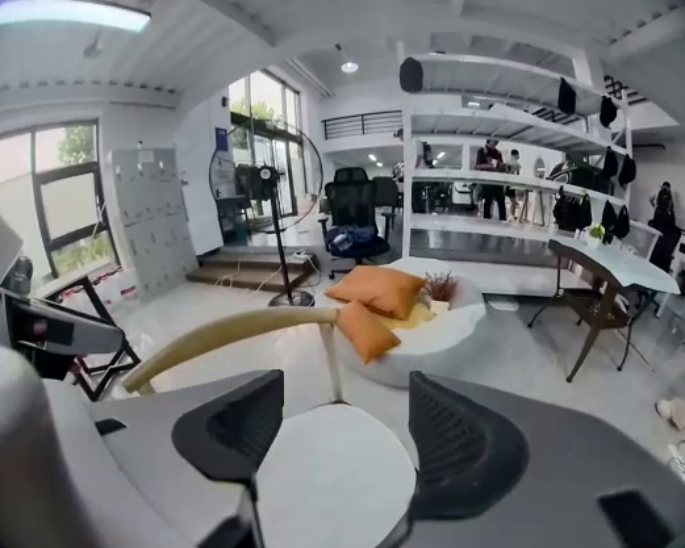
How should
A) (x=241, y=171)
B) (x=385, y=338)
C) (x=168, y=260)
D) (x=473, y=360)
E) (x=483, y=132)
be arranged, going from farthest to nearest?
(x=241, y=171) > (x=168, y=260) > (x=483, y=132) > (x=473, y=360) > (x=385, y=338)

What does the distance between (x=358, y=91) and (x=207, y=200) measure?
6.665 meters

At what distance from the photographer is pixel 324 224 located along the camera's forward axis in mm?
1783

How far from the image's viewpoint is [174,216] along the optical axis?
7.544 feet

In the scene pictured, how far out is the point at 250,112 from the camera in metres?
3.940

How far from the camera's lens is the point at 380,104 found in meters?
5.628

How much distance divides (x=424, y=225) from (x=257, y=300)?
171.0 cm

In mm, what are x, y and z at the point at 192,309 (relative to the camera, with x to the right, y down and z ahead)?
(-1623, 390, 1851)

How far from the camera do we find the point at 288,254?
2596 mm

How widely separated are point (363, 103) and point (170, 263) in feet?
24.996

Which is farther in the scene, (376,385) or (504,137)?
(504,137)

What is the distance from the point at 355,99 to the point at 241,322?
8.449 metres

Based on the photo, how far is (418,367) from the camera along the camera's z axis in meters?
0.828

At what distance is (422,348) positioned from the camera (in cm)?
84.6

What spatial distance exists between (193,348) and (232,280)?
2225 mm

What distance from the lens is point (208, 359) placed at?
1214mm

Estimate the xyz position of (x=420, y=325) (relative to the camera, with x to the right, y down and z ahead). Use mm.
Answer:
(408, 272, 996)

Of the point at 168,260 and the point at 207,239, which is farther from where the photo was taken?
the point at 207,239

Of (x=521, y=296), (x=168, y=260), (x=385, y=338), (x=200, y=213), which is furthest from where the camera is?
(x=200, y=213)

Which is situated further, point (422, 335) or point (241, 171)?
point (241, 171)

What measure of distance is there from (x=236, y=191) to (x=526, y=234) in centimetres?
480.0

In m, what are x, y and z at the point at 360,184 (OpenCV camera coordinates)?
(0.195, -0.949, 1.997)

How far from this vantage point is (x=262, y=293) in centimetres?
204.9
